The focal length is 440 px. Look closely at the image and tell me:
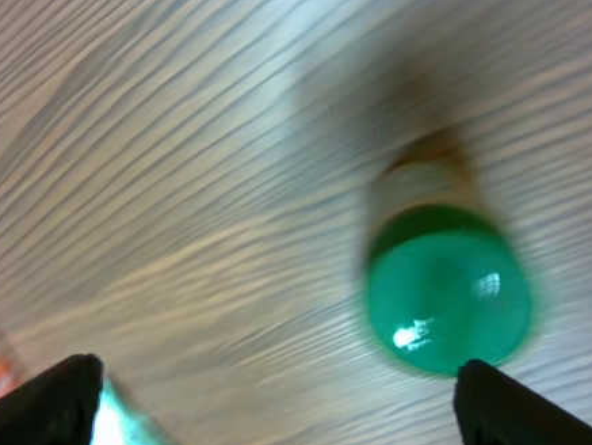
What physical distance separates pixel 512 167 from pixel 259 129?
0.424 ft

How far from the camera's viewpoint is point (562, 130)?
20.9 centimetres

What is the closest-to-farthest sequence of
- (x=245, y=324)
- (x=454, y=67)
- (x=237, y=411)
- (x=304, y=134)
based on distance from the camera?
(x=454, y=67)
(x=304, y=134)
(x=245, y=324)
(x=237, y=411)

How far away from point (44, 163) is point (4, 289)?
0.115m

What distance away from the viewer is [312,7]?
20.3 cm

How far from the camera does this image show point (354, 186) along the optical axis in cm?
23.8

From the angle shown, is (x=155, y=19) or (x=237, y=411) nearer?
(x=155, y=19)

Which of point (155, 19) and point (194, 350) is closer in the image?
point (155, 19)

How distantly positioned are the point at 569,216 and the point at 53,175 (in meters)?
0.292

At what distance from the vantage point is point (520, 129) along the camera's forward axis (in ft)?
0.696

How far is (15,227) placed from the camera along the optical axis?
28.6cm

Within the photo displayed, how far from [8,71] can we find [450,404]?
0.337 metres

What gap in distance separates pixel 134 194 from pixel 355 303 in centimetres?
14.9

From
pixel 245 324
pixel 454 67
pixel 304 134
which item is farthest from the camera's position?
pixel 245 324

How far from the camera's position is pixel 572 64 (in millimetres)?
197

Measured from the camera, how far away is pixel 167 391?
0.330 metres

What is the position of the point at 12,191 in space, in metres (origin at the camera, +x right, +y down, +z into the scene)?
(-0.182, -0.020, 0.274)

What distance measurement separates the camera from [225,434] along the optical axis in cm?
34.0

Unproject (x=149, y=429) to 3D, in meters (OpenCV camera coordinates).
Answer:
(-0.118, 0.166, 0.349)

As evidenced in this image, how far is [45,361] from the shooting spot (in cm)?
33.9

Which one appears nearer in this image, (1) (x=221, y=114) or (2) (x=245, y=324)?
(1) (x=221, y=114)

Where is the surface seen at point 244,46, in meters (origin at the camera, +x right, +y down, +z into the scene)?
(-0.025, -0.087, 0.215)

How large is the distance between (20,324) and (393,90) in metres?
0.313
